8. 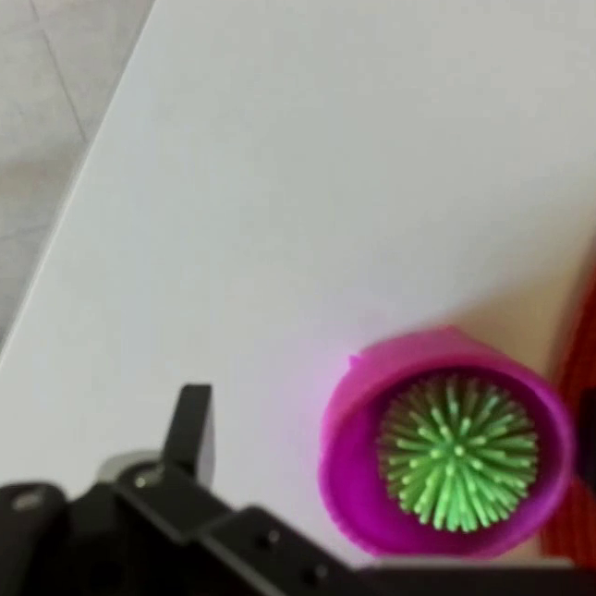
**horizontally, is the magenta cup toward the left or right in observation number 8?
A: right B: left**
A: right

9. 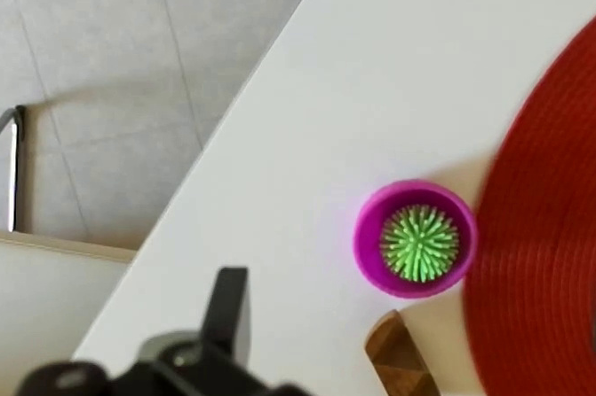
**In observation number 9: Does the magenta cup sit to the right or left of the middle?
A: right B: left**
A: right

